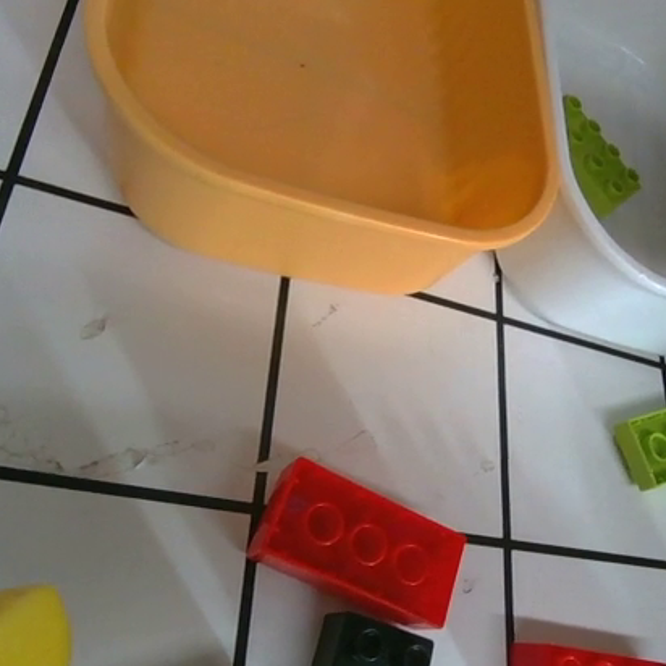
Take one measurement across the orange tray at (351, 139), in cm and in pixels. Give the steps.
True size ≈ 15.4 cm
Opposite edges: (110, 143), (548, 143)
Apparent size = 548 − 110 = 438 px
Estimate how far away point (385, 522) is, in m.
0.207
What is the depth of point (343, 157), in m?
0.277
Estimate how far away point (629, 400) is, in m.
0.305
